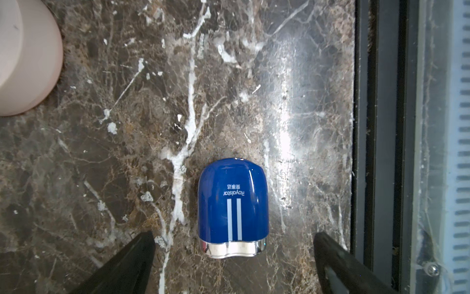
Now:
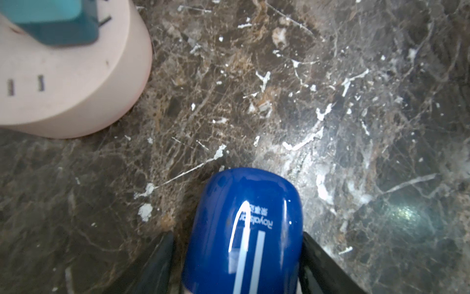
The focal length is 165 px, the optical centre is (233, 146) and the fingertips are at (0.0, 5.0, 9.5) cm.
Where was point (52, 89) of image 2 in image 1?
out of view
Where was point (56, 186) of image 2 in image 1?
[47, 141]
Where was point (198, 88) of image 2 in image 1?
[102, 25]
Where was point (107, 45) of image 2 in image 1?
[6, 13]
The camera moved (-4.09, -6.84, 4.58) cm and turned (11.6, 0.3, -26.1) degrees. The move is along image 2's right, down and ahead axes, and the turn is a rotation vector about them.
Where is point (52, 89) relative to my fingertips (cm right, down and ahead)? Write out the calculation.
In image 1: out of view, so can't triangulate
Estimated depth ≈ 7.7 cm
Right of the camera ≈ -8.5 cm
Down from the camera ≈ -2.5 cm
From the fingertips = (right, down, depth) - fingertips = (-8.5, -2.5, 7.7) - (0.0, 5.0, 9.5) = (-8.5, -7.5, -1.8) cm
Between the fingers? no
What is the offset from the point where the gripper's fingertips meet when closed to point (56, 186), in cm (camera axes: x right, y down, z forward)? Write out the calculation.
In image 1: (47, 141)
Lens distortion: small
Without the rotation = (47, 141) rotated by (-11.6, -0.3, 26.1) degrees = (65, 94)
Shift in y = 94 - 186 = -92 px
Pixels from centre = 94 - 146 = -52 px
Depth = (focal length · move down - pixels from centre · move ahead) / shift = (165 · (-6.84) - (-52) · 4.58) / (-92) = (-1128.6 - (-238.16)) / (-92) = -890.44 / (-92) = 9.7 cm
Right of the camera ≈ -10.5 cm
Down from the camera ≈ 2.2 cm
From the fingertips = (right, down, depth) - fingertips = (-10.5, 2.2, 9.7) - (0.0, 5.0, 9.5) = (-10.5, -2.8, 0.2) cm
Between the fingers? no
